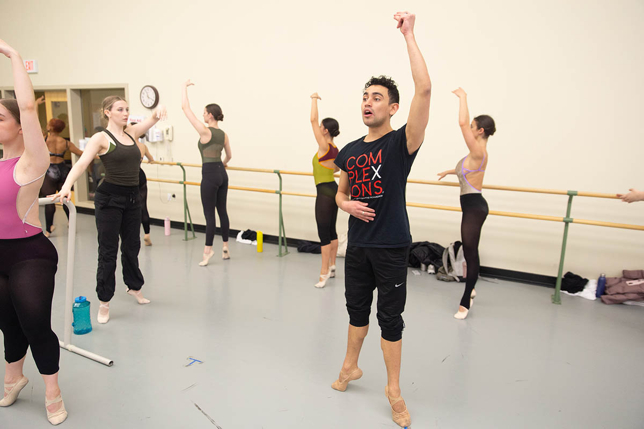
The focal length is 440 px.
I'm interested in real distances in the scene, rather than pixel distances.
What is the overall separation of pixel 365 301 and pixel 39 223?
1625mm

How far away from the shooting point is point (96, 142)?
113 inches

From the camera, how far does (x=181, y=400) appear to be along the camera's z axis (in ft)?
7.73

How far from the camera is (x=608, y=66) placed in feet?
13.8

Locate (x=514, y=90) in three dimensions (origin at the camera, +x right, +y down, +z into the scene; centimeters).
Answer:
(200, -129, 457)

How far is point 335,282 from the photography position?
4.46 metres

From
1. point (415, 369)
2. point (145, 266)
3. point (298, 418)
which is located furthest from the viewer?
point (145, 266)

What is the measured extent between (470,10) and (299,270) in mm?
3328

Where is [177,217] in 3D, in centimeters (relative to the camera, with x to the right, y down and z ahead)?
(-227, 5, 689)

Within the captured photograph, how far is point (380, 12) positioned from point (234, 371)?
4.26 metres

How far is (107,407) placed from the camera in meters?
2.28

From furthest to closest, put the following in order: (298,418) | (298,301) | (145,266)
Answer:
(145,266) → (298,301) → (298,418)

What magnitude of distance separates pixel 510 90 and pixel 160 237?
4.81 metres

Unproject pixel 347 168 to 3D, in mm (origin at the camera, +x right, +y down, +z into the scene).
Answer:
(131, -239, 2256)

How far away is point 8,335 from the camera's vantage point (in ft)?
7.07

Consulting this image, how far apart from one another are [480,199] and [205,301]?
2.45 meters

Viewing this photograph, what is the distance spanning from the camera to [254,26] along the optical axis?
19.2ft

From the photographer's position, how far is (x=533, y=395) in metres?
2.50

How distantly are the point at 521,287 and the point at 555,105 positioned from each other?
6.16 feet

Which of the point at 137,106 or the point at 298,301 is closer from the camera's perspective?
the point at 298,301

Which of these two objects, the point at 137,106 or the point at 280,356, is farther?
the point at 137,106

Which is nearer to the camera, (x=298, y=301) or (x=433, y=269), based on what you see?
(x=298, y=301)

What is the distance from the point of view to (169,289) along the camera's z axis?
13.3ft
